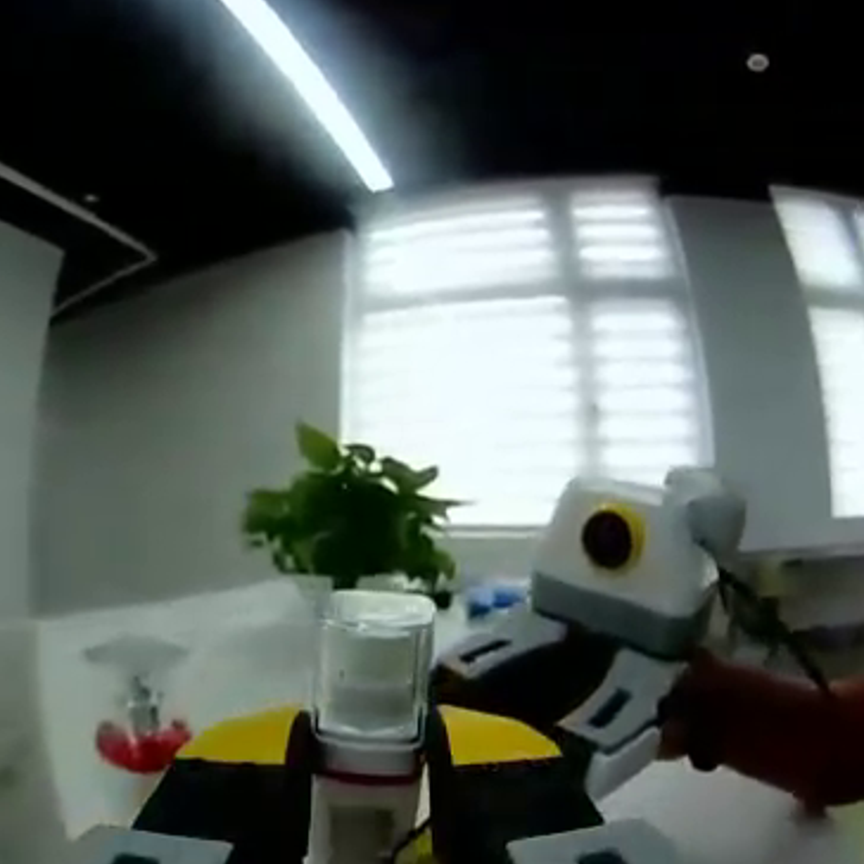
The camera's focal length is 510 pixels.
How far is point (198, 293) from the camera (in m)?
2.95
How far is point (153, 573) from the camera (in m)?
2.87
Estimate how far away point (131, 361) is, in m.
3.10
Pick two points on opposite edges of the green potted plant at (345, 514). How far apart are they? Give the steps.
Physical size ≈ 31.4 cm
Edge pixels: (269, 489), (439, 547)
Size in the image = sqrt((439 - 269)^2 + (547 - 489)^2) = 180 px
